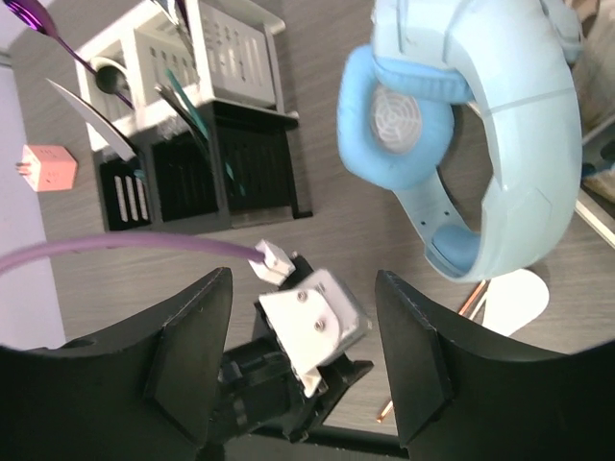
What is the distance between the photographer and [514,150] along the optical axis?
16.6 cm

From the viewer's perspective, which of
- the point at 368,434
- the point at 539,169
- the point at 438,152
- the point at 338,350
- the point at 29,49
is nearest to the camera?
the point at 539,169

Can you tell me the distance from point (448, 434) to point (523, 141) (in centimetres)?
13.8

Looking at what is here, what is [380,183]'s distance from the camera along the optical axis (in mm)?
313

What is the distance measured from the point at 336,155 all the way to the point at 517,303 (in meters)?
0.217

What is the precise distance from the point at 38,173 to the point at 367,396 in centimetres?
61.9

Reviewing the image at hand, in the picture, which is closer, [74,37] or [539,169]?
[539,169]

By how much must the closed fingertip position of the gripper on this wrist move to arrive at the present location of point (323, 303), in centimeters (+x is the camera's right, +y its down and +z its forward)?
(1.1, 2.1, 5.3)

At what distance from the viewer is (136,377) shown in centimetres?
6.8

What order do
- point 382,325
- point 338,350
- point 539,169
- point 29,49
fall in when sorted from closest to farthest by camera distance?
point 382,325, point 539,169, point 338,350, point 29,49

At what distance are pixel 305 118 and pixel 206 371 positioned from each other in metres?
0.341

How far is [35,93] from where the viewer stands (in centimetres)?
71.3

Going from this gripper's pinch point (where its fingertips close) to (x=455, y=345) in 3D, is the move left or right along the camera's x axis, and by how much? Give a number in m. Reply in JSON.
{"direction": "right", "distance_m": 0.031}

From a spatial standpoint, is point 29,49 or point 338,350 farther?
point 29,49

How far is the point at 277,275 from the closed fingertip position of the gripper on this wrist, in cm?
6.4

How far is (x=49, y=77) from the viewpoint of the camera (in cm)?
67.9

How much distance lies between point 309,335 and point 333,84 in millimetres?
279

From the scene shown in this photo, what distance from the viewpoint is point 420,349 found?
8.9 centimetres

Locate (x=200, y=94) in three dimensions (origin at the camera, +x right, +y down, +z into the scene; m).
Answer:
(-0.090, -0.112, 0.310)

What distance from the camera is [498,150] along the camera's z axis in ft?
0.549

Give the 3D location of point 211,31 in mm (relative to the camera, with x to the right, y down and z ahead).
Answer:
(-85, -174, 326)

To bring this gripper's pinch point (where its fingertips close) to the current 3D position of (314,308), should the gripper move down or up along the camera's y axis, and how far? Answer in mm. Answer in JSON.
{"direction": "down", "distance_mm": 25}

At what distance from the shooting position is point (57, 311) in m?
0.771

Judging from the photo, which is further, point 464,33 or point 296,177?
point 296,177

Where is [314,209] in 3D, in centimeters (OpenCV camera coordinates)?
(0.6, -2.2, 41.6)

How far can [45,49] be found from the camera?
26.55 inches

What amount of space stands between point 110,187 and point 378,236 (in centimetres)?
29.3
